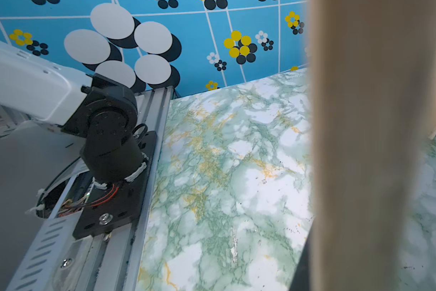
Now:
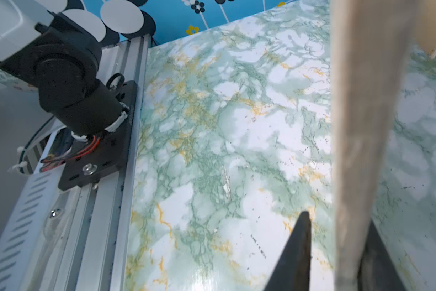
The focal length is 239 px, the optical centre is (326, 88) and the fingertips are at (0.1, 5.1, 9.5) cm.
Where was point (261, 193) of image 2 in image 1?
[267, 260]
